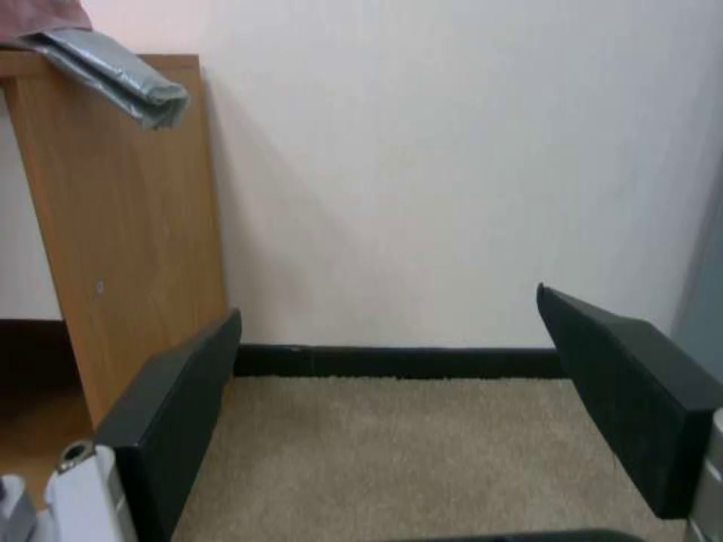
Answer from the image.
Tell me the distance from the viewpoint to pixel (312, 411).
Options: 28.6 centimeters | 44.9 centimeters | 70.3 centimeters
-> 70.3 centimeters
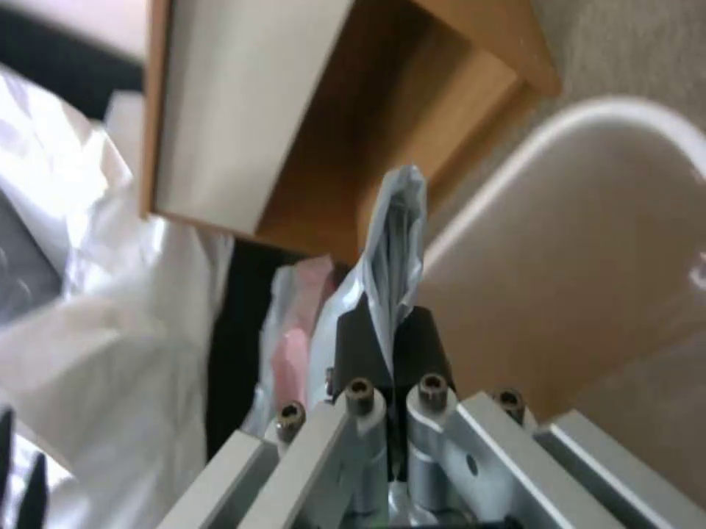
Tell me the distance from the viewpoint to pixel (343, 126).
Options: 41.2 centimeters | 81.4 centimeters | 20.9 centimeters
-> 81.4 centimeters
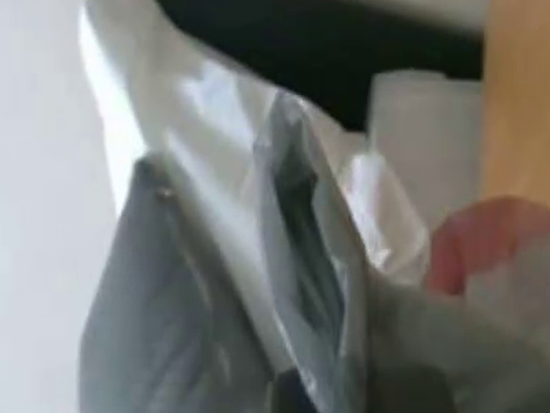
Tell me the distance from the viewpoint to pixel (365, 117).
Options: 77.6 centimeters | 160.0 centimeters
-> 77.6 centimeters
